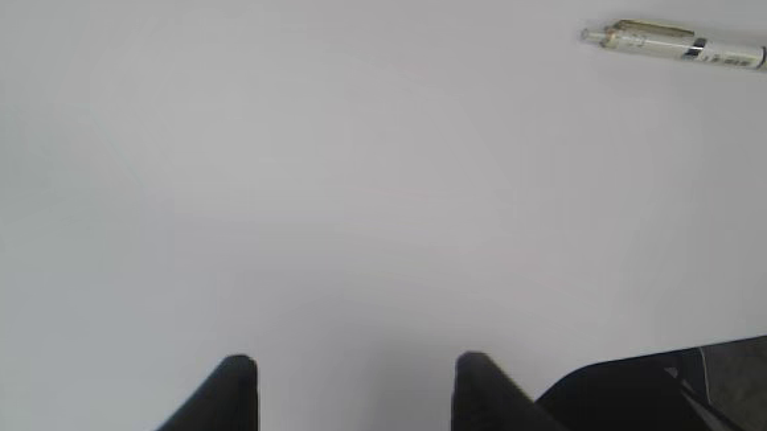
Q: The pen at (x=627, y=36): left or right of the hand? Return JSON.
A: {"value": "right"}
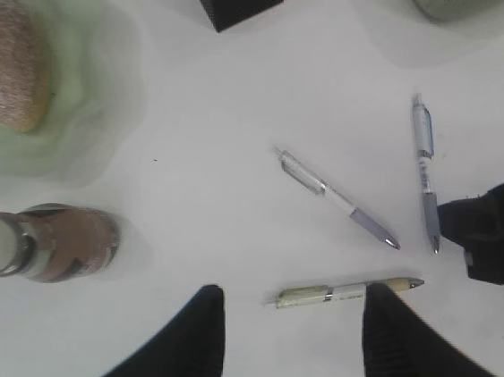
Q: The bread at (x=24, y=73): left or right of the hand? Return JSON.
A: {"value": "left"}
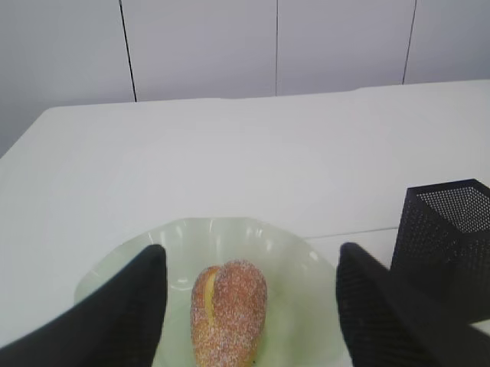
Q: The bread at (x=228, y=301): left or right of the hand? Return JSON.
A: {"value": "left"}
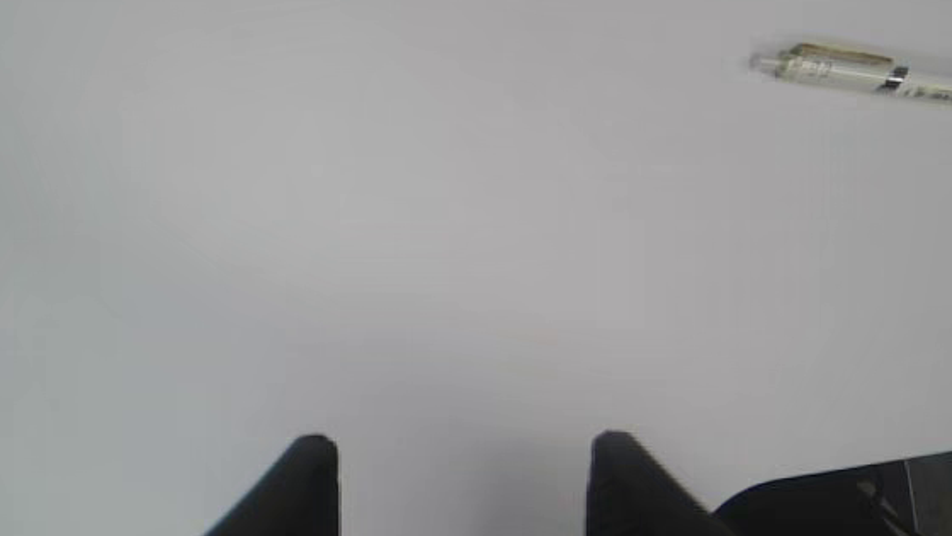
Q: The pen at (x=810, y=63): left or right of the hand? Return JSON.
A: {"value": "right"}
